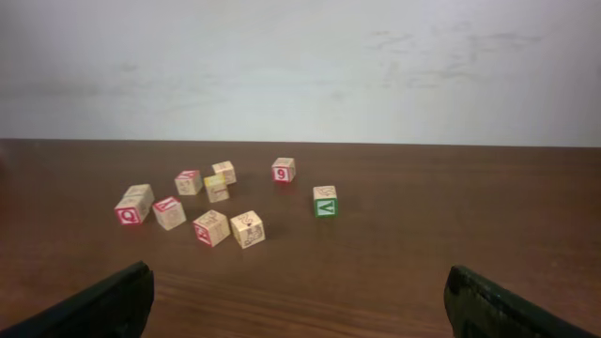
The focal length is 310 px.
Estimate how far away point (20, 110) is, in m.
0.80
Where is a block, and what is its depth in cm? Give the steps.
Pixel: (247, 223)
Edges: (242, 214), (254, 243)
Size in the image = sqrt((254 - 242)**2 + (243 - 214)**2) = 31 px
Actual size ~ 3.9 cm
Depth = focal length * actual size / size in the image = 310 * 3.9 / 31 = 39.0 cm
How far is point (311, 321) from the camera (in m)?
0.28
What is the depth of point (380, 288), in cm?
30.3
